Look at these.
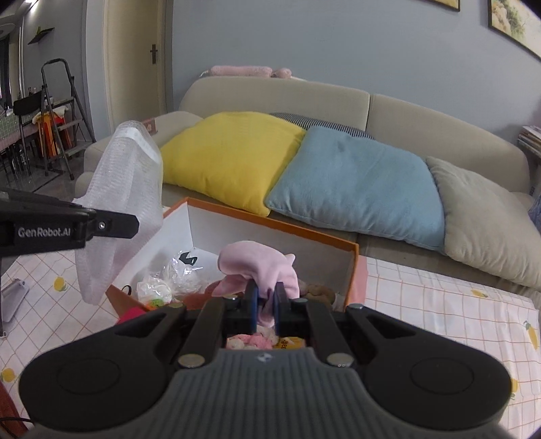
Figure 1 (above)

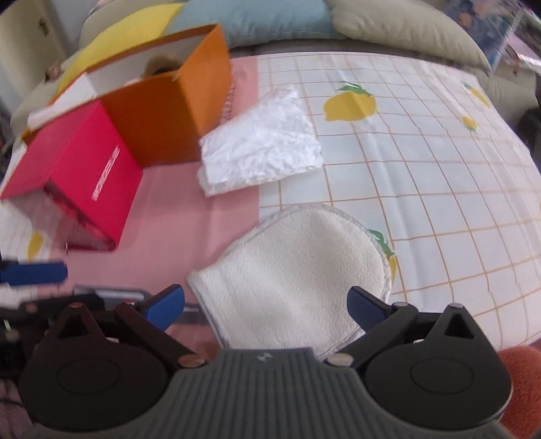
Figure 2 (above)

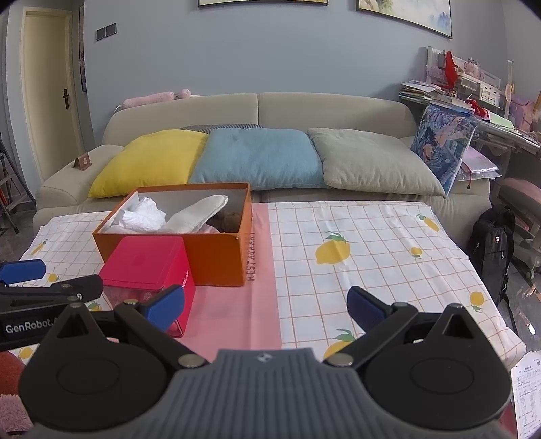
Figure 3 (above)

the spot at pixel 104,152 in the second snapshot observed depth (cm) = 21.8
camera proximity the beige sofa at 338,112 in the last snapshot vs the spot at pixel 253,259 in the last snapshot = spot at pixel 253,259 in the last snapshot
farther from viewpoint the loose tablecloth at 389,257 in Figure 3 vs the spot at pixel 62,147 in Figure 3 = spot at pixel 62,147 in Figure 3
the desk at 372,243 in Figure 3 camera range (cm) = 56.5
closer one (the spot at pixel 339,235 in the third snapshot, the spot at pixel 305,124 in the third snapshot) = spot at pixel 339,235 in the third snapshot
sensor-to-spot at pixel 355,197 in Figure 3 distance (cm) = 78.1
